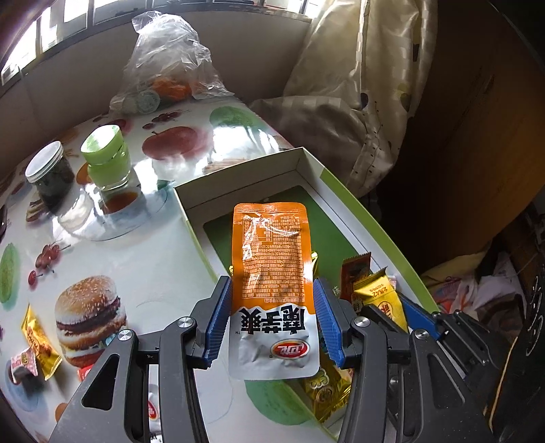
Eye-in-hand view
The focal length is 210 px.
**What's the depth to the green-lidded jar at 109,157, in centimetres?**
16.3 centimetres

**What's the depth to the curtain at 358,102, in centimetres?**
43.4 centimetres

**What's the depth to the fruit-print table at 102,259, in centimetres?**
15.1 centimetres

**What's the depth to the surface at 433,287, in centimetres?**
61.7 centimetres

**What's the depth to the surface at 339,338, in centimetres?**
7.0 centimetres

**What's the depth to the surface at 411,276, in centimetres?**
16.0 centimetres

